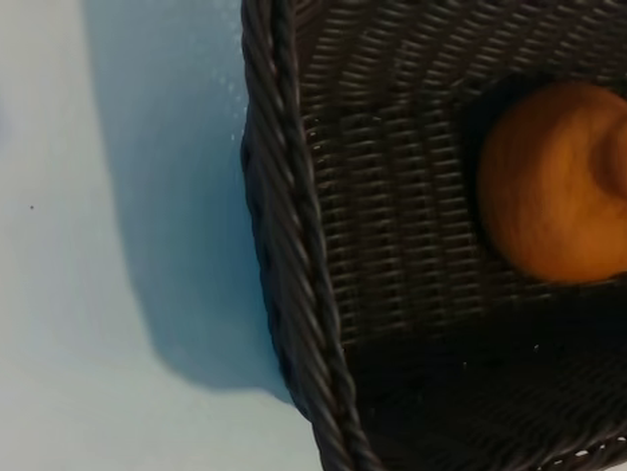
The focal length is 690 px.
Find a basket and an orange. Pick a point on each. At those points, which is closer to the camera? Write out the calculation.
Basket: at (290, 297), depth: about 15.3 cm
Orange: at (576, 181), depth: about 18.9 cm
Compare the depths: 15.3 < 18.9
Closer: basket
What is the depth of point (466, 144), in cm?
20.9
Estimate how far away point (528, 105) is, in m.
0.200
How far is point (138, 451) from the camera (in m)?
0.185
